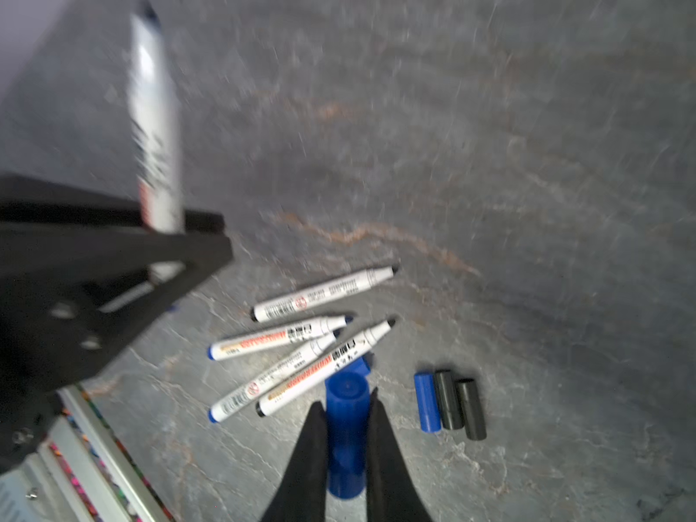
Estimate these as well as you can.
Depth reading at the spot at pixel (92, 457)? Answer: 0.277 m
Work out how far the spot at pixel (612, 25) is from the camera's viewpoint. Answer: 0.221 m
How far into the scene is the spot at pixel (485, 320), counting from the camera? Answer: 0.214 m
